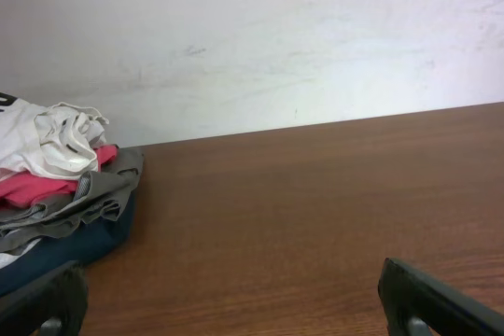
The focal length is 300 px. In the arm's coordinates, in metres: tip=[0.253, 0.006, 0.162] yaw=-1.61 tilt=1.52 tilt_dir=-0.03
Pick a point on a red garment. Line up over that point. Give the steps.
Red garment: at (25, 188)
Going straight down, the gripper lands: below the image
Gap right in the image ≈ -0.236 m
Gap up in the image ≈ 0.207 m
Image right, in the arm's axes = (cos(yaw), sin(yaw)) = (cos(-1.61), sin(-1.61)) = (-0.039, -0.999)
Image up, in the arm's axes = (-sin(yaw), cos(yaw)) = (0.999, -0.039)
Move = gap right * image right + gap up * image up = -0.236 * (-0.039, -0.999) + 0.207 * (0.999, -0.039) = (0.216, 0.228) m
Target = tip + move = (0.253, 0.006) + (0.216, 0.228) = (0.469, 0.234) m
Distance to move = sqrt(0.216^2 + 0.228^2) = 0.314 m
Lined up before moving (within 0.02 m)? 0.314 >= 0.02, so no
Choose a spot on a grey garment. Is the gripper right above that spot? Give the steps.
Grey garment: at (98, 183)
Going straight down, the gripper lands: below the image
Gap right in the image ≈ -0.158 m
Gap up in the image ≈ 0.212 m
Image right, in the arm's axes = (cos(yaw), sin(yaw)) = (cos(-1.61), sin(-1.61)) = (-0.039, -0.999)
Image up, in the arm's axes = (-sin(yaw), cos(yaw)) = (0.999, -0.039)
Move = gap right * image right + gap up * image up = -0.158 * (-0.039, -0.999) + 0.212 * (0.999, -0.039) = (0.218, 0.150) m
Target = tip + move = (0.253, 0.006) + (0.218, 0.150) = (0.471, 0.156) m
Distance to move = sqrt(0.218^2 + 0.150^2) = 0.265 m
Lined up (within 0.02 m)? 0.265 >= 0.02, so no
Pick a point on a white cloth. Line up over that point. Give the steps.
White cloth: at (15, 135)
Going straight down, the gripper lands: below the image
Gap right in the image ≈ -0.271 m
Gap up in the image ≈ 0.269 m
Image right, in the arm's axes = (cos(yaw), sin(yaw)) = (cos(-1.61), sin(-1.61)) = (-0.039, -0.999)
Image up, in the arm's axes = (-sin(yaw), cos(yaw)) = (0.999, -0.039)
Move = gap right * image right + gap up * image up = -0.271 * (-0.039, -0.999) + 0.269 * (0.999, -0.039) = (0.279, 0.260) m
Target = tip + move = (0.253, 0.006) + (0.279, 0.260) = (0.532, 0.266) m
Distance to move = sqrt(0.279^2 + 0.260^2) = 0.381 m
Lined up before moving (within 0.02 m)? 0.381 >= 0.02, so no
